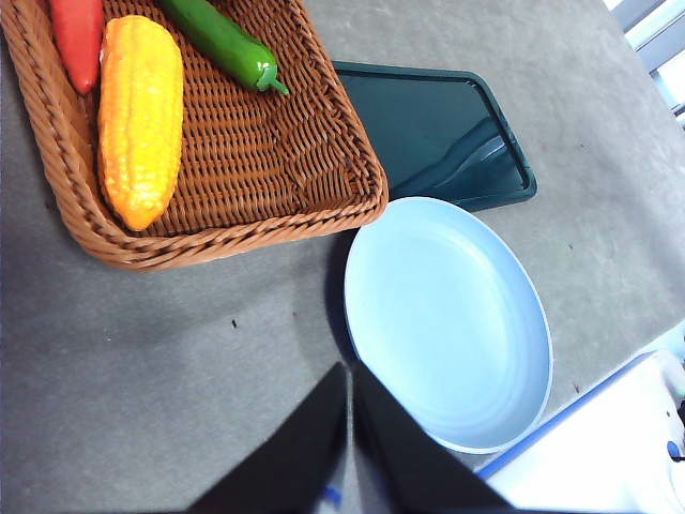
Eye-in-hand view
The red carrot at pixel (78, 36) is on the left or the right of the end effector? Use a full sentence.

To center on the red carrot at pixel (78, 36), the arm must translate left.

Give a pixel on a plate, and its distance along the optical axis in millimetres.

(450, 322), 398 millimetres

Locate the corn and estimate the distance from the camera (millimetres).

(140, 117), 266 millimetres

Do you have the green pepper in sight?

Yes

